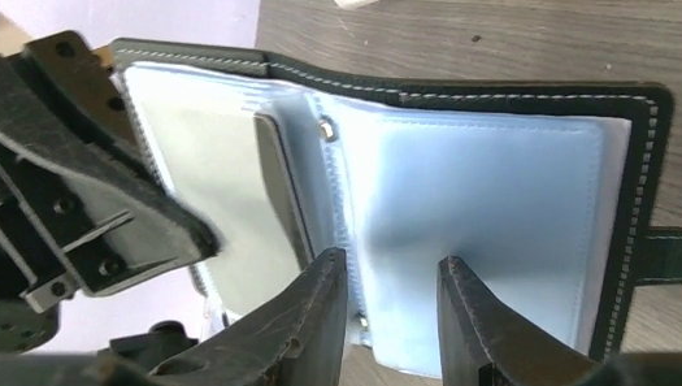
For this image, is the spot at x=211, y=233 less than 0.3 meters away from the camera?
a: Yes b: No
a
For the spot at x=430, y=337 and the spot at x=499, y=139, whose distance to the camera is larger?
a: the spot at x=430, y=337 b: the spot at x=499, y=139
a
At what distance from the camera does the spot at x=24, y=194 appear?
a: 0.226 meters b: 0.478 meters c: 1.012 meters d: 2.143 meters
a
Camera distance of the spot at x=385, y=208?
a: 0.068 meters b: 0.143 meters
b
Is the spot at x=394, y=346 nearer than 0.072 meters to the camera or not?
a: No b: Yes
a
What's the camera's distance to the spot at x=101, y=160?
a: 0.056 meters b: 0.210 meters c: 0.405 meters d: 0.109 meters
b
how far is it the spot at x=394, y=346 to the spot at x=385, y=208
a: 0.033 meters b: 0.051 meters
b
